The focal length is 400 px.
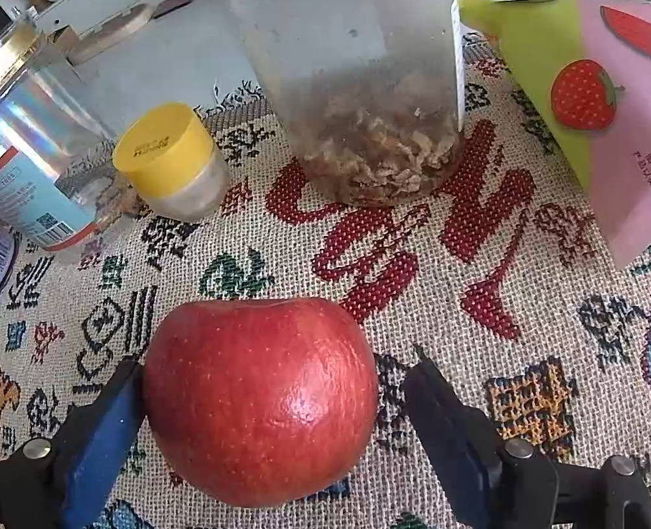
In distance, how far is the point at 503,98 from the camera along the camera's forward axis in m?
0.182

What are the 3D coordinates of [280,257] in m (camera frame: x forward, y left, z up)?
(0.170, 0.019, 0.003)

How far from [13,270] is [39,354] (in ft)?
0.280

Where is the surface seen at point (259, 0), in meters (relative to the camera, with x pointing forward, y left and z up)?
(0.095, 0.017, 0.076)

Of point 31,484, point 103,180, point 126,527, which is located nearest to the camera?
point 31,484

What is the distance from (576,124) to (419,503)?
0.146m

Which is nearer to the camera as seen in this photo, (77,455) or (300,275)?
(77,455)

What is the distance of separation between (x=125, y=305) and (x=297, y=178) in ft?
0.351

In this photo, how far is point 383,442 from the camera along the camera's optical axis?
4.90 inches

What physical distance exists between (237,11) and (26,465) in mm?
132

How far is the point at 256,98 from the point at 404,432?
20.8cm

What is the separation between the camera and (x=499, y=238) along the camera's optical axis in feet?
0.486

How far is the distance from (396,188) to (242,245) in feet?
0.239

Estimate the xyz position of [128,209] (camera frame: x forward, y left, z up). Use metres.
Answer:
(0.207, 0.112, 0.032)

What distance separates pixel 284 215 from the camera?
181 millimetres

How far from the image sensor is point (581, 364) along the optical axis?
0.384ft

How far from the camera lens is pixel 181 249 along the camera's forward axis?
18.6 cm

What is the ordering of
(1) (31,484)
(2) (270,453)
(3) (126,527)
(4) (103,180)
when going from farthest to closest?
1. (4) (103,180)
2. (3) (126,527)
3. (2) (270,453)
4. (1) (31,484)

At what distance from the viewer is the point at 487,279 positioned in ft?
0.467

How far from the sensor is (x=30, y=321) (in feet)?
0.631

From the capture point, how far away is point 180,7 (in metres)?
1.778

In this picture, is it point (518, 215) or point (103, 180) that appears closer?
point (518, 215)

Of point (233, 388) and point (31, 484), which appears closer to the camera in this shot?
point (31, 484)
